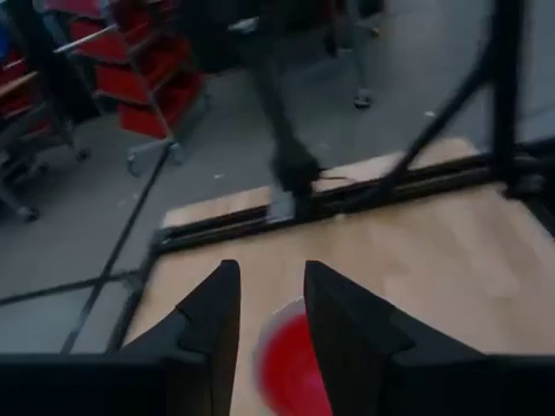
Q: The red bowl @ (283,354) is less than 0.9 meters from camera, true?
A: yep
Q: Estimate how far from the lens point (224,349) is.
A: 0.067 meters
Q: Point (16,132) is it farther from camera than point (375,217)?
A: yep
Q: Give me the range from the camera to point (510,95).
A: 0.619 meters
